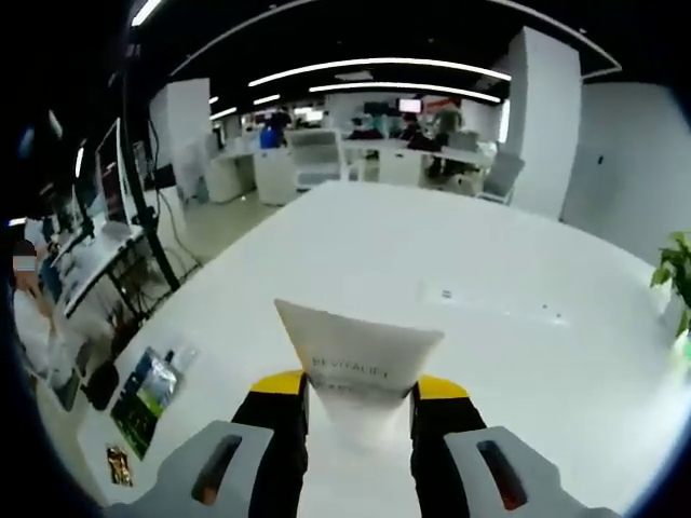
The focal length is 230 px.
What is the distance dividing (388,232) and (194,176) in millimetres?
3779

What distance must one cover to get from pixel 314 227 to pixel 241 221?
85.77 inches

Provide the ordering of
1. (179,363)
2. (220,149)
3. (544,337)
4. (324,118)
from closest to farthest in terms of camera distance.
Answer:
1. (179,363)
2. (544,337)
3. (220,149)
4. (324,118)

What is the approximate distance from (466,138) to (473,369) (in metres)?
3.59

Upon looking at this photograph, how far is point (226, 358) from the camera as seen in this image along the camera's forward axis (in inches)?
9.79

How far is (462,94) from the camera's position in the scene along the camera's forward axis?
3.15 m

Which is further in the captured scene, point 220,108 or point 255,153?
point 220,108

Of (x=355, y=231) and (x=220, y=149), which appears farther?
(x=220, y=149)

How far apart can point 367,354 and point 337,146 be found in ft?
5.51

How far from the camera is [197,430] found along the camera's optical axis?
0.16 metres

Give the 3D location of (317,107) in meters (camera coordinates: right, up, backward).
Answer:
(-0.800, 3.121, -3.516)

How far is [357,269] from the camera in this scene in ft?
1.32

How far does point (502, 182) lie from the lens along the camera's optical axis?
1.43 m

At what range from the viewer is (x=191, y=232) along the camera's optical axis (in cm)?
215.1

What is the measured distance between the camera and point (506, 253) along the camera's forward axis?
1.458ft

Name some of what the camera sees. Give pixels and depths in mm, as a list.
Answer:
- tube (357, 363): 80 mm

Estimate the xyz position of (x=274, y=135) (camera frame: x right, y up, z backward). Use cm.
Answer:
(-98.8, 157.2, -219.5)

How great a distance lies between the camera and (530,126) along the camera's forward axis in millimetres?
1455
